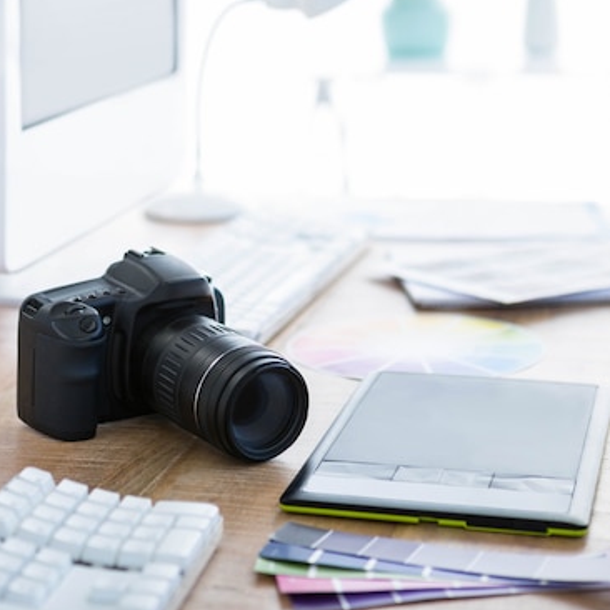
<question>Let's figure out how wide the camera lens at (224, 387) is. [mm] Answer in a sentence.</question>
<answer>The estimated width of the camera lens at (224, 387) is 66 millimetres.</answer>
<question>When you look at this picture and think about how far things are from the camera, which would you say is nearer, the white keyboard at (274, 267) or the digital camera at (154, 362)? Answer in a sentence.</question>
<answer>Comparing how far the white keyboard at (274, 267) and the digital camera at (154, 362) are from the camera, the nearer is the digital camera.</answer>
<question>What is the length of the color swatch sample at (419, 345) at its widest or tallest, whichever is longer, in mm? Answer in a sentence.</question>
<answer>The maximum extent of the color swatch sample at (419, 345) is roughly 182 millimetres.</answer>
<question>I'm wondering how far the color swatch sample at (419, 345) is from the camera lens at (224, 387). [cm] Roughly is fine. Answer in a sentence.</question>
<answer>Measured in 3D, the distance from the camera lens at (224, 387) to the color swatch sample at (419, 345) is 28 centimetres.</answer>
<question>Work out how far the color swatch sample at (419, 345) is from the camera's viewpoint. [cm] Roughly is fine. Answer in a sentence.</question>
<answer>The color swatch sample at (419, 345) appears at a camera distance of 161 centimetres.</answer>
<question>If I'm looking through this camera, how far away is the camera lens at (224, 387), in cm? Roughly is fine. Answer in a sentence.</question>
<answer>The camera is separated from the camera lens at (224, 387) by 136 centimetres.</answer>
